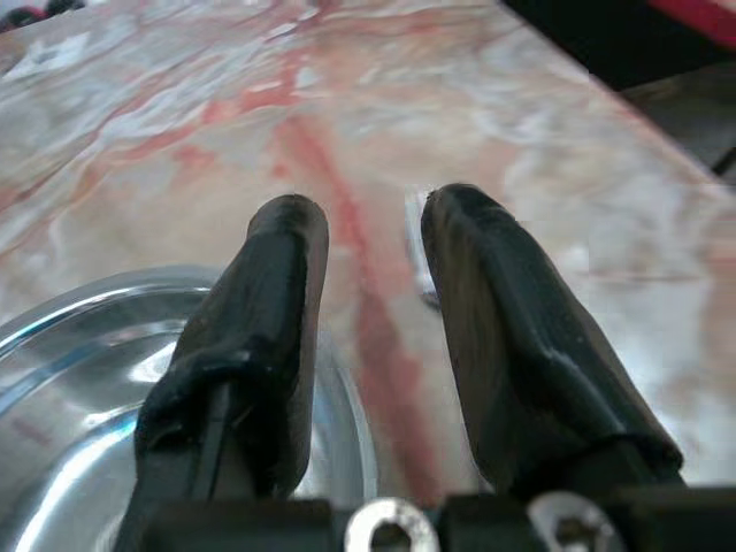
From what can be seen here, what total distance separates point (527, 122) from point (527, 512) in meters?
0.245

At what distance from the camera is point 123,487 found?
0.149 metres

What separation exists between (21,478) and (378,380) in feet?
0.391

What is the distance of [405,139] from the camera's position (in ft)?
0.903

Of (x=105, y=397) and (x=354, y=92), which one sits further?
(x=354, y=92)

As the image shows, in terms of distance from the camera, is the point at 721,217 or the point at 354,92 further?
the point at 354,92

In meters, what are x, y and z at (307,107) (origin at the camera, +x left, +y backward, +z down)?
(0.041, -0.336, -0.117)

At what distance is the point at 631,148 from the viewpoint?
0.737 feet

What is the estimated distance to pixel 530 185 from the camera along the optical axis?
222 mm

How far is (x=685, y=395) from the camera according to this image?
0.451ft

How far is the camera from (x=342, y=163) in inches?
10.70

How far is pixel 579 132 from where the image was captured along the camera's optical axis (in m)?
0.244

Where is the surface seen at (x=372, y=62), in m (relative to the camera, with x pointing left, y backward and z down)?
(-0.006, -0.367, -0.164)

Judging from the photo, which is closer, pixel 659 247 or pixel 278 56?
pixel 659 247

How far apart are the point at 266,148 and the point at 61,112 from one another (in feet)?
0.890

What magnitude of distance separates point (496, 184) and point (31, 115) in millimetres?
463

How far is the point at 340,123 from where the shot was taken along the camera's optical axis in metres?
0.307

